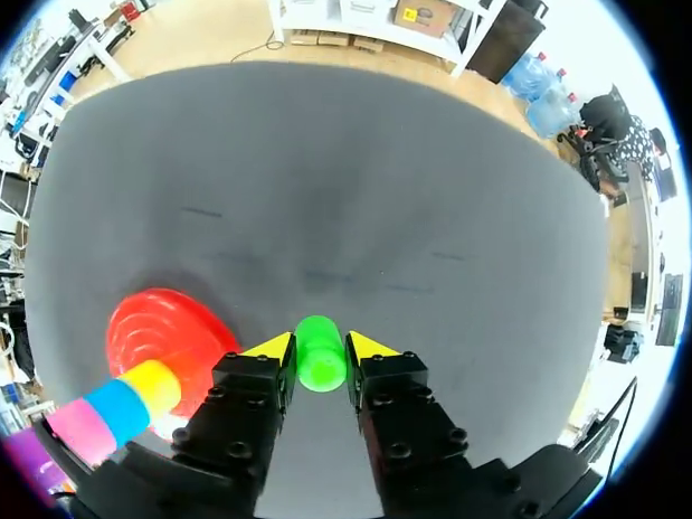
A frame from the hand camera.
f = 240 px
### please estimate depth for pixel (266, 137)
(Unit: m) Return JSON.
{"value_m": 0.18}

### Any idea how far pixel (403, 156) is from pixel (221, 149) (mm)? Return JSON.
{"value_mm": 165}

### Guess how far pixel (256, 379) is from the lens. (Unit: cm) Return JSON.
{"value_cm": 7}

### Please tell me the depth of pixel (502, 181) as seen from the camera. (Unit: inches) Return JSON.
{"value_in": 8}

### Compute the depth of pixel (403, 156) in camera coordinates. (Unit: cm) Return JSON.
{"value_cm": 19}

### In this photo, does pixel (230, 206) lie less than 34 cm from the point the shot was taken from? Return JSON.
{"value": true}

